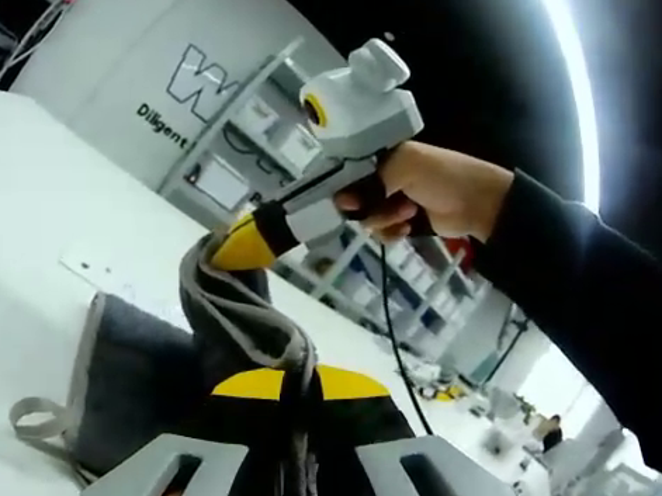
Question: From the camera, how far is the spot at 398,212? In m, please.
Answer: 0.241

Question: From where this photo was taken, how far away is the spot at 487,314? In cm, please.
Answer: 524.0

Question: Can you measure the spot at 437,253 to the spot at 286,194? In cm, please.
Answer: 357.5

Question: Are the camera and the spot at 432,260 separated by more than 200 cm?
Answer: yes

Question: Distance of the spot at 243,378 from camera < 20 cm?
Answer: yes

